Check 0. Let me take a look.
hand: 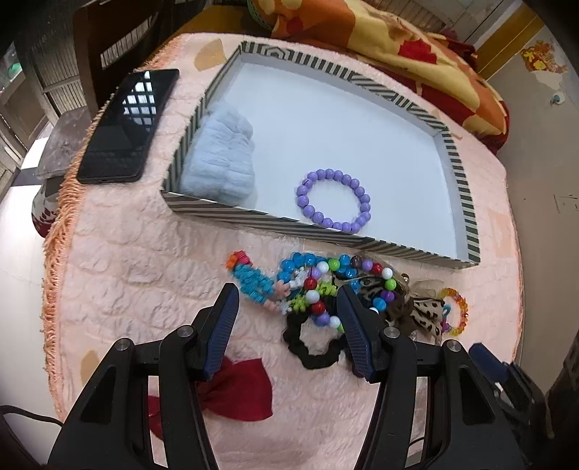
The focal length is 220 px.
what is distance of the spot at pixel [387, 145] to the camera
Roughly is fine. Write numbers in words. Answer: ten inches
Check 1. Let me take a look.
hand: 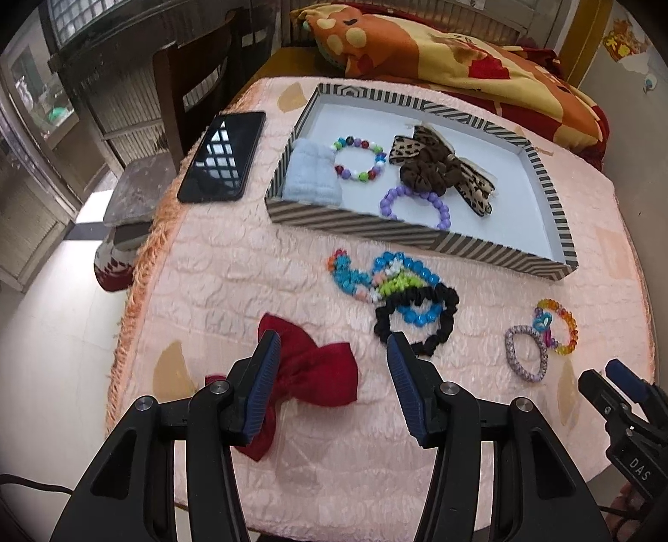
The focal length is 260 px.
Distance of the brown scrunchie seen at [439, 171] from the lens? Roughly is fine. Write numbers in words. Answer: ten inches
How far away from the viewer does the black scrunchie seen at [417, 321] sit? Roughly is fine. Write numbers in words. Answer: eight inches
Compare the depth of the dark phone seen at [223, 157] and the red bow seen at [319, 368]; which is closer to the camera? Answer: the red bow
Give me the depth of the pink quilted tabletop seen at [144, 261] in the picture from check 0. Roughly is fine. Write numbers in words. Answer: six inches
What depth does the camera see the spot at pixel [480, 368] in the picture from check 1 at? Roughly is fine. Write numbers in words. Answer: seven inches
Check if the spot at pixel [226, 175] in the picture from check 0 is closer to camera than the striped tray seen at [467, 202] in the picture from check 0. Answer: yes
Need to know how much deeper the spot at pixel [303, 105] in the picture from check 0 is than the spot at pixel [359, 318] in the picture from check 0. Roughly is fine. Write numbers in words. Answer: five inches
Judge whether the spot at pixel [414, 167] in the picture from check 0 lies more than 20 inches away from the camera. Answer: no
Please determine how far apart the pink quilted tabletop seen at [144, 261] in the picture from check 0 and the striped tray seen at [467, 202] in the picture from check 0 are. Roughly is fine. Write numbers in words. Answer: fourteen inches
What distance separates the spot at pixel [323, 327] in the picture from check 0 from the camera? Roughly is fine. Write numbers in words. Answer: six inches
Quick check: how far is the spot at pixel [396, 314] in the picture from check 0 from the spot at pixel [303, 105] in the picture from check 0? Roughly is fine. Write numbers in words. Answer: nine inches
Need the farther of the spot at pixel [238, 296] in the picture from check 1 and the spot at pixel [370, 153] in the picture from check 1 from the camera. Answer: the spot at pixel [370, 153] in the picture from check 1
